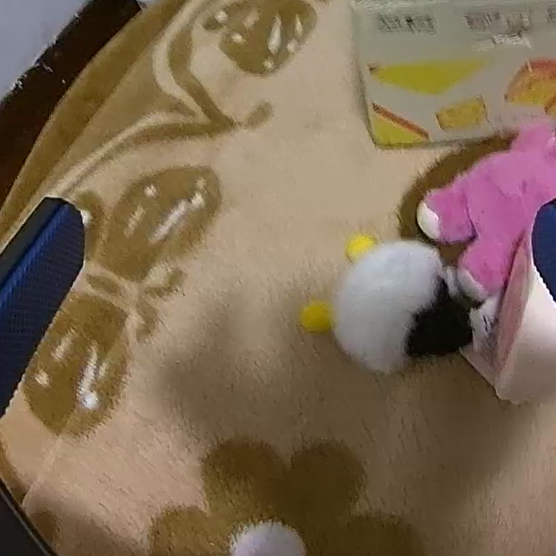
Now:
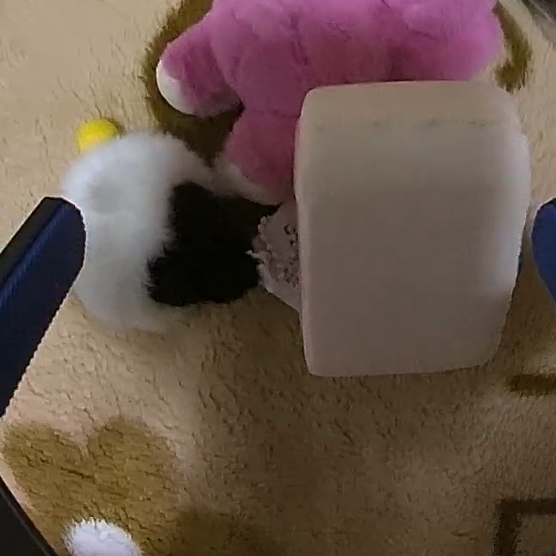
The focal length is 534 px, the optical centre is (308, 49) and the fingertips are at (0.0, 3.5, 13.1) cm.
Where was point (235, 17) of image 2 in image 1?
[489, 181]
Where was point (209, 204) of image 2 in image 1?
[447, 294]
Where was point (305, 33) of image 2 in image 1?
[528, 195]
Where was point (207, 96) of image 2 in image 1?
[453, 227]
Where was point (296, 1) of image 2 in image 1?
[525, 176]
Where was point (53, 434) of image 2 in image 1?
[264, 451]
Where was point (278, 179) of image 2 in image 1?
[492, 281]
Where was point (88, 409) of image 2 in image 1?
[302, 432]
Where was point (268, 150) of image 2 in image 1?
[490, 262]
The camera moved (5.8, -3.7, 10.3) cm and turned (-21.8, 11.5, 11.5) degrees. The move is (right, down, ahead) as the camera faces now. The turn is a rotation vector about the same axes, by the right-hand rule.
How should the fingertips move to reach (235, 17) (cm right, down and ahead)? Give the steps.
Same point in image 1: (489, 181)
Lens distortion: too large to triangulate
Depth by eye ≈ 15.1 cm
Right of the camera = (x - centre x) · depth / focal length = (235 - 308) · 15.1 / 534 = -2.1 cm
Down from the camera = (y - centre y) · depth / focal length = (17 - 49) · 15.1 / 534 = -0.9 cm
Offset = (right, down, depth) - fingertips = (-2.1, -0.9, 15.1) - (0.0, 3.5, 13.1) = (-2.1, -4.4, 2.0) cm
Between the fingers? no
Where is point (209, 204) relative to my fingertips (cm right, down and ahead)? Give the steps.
Same point in image 1: (447, 294)
Lens distortion: too large to triangulate
Depth by eye ≈ 14.6 cm
Right of the camera ≈ -2.8 cm
Down from the camera ≈ 4.4 cm
Offset = (right, down, depth) - fingertips = (-2.8, 4.4, 14.6) - (0.0, 3.5, 13.1) = (-2.8, 0.9, 1.5) cm
Between the fingers? maybe
